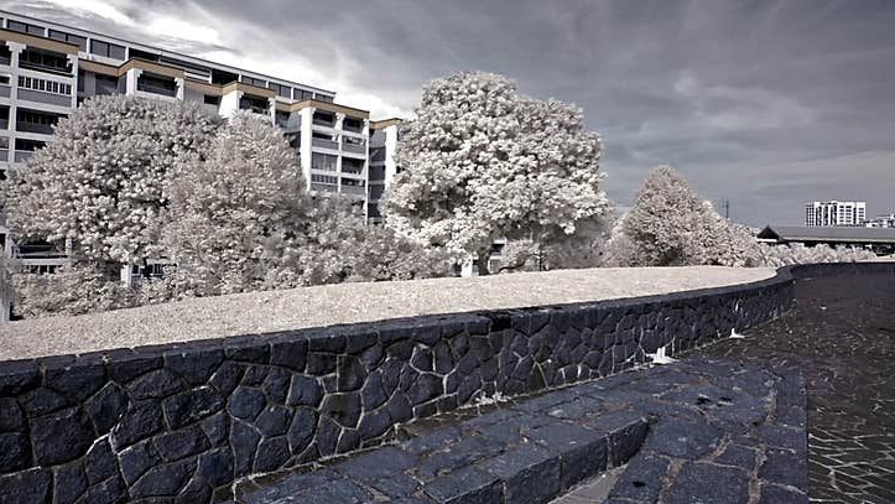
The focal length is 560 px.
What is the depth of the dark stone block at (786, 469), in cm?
351.2
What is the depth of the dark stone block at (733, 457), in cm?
372.7
